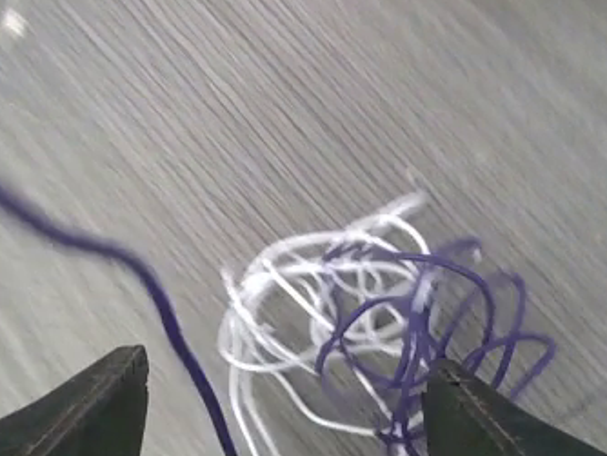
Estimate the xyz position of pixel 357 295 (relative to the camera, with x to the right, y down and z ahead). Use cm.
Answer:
(1.7, 2.2, 22.8)

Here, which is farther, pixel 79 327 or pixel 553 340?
pixel 79 327

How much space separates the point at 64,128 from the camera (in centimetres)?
26.5

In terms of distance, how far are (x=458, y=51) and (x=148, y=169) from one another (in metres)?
0.113

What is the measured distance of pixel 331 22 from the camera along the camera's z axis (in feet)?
0.822

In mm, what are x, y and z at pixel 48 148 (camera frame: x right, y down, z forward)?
(-95, -29, 265)

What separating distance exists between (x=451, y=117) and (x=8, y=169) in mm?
162

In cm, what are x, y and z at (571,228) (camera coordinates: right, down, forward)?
(8.2, 0.0, 21.9)

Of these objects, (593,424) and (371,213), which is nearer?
(593,424)

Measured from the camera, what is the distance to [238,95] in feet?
0.828

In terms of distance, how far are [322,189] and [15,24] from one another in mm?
141

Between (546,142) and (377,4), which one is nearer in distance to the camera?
(546,142)

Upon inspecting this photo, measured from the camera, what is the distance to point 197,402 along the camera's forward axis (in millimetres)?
232

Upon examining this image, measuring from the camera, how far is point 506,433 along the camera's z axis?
3.89 inches

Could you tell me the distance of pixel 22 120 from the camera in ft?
0.886

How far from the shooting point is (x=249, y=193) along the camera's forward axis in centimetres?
24.4

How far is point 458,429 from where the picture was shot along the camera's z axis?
119 mm

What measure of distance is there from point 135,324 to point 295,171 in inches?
2.98

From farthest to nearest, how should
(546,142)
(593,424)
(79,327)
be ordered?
1. (79,327)
2. (546,142)
3. (593,424)

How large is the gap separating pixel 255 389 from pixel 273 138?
0.085 metres

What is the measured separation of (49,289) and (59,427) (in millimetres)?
165

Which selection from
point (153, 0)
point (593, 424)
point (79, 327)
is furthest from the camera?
point (153, 0)

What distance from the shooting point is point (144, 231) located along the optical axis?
24.9 centimetres
